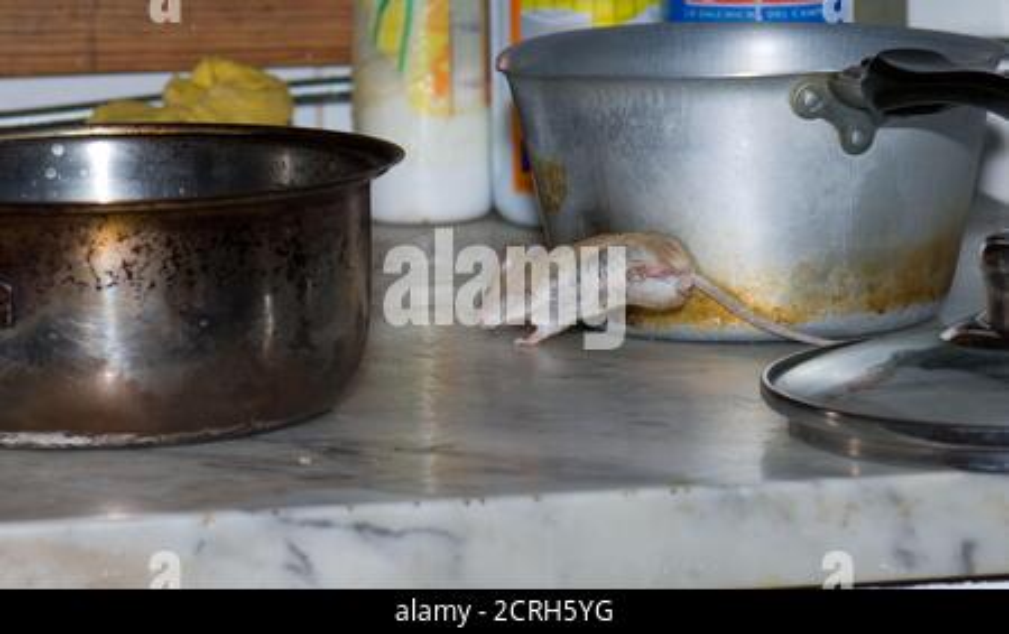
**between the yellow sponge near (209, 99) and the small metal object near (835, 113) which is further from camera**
yellow sponge

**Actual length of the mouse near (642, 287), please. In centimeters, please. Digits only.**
15.8

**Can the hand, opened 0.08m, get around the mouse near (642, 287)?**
Yes.

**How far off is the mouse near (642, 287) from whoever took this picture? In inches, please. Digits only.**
59.4

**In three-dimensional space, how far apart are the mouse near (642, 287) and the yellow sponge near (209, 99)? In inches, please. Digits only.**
14.5

